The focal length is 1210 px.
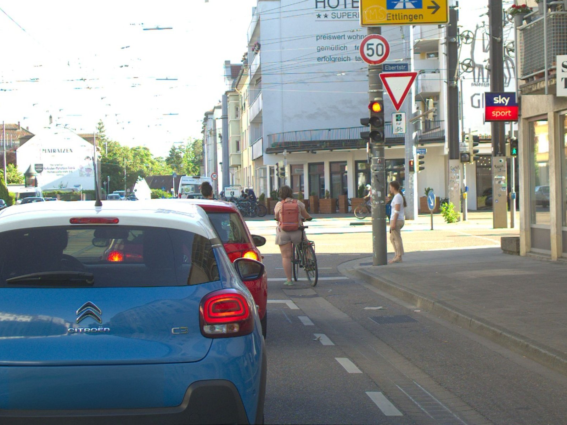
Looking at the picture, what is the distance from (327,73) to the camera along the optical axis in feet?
243

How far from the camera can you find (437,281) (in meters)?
18.3

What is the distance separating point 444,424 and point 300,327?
240 inches

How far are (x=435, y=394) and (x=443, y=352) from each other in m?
2.15

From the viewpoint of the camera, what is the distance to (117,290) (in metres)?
5.64

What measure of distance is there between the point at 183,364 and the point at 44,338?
65 cm

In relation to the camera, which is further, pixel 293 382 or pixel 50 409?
pixel 293 382

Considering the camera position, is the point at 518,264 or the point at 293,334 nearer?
the point at 293,334

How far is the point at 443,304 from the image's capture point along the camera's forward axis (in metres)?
15.0

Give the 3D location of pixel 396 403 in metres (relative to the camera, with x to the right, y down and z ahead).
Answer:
(0.83, 1.40, 8.96)

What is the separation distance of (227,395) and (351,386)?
4.21 meters

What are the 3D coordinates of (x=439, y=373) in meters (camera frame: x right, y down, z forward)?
(1.34, 1.37, 10.46)

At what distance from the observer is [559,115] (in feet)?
69.9

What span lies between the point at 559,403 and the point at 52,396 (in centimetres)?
444

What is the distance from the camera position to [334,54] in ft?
243

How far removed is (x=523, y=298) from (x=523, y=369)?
502 cm

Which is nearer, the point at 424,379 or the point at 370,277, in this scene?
the point at 424,379

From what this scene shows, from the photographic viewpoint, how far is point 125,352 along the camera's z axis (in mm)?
5557

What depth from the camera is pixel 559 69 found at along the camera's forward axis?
1914 cm

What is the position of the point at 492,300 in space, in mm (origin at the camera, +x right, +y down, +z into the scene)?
(2593, 1092, 15131)

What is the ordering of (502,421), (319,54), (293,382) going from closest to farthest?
(502,421)
(293,382)
(319,54)

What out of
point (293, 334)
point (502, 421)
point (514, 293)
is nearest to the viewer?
point (502, 421)

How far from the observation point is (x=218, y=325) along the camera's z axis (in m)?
5.70
